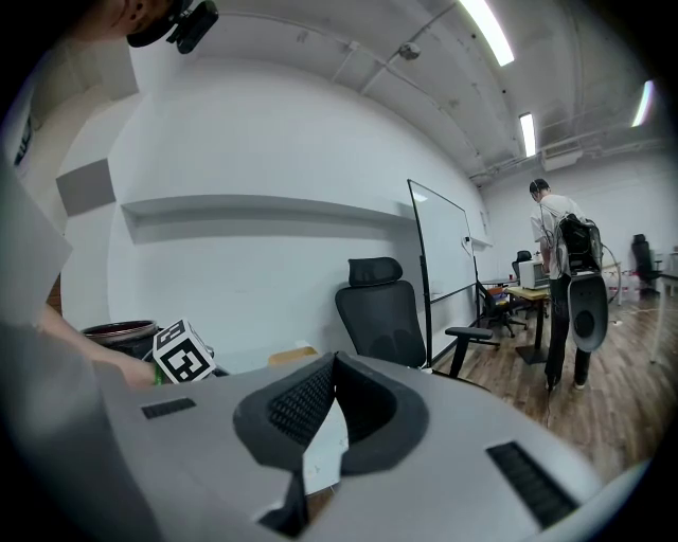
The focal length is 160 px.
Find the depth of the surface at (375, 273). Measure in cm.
87.4 centimetres
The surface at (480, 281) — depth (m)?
2.443 metres
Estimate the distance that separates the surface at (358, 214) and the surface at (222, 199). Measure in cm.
80.7 centimetres
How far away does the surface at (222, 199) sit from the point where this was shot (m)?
0.613 metres
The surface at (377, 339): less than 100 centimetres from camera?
yes
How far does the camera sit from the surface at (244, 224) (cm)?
75.5 centimetres
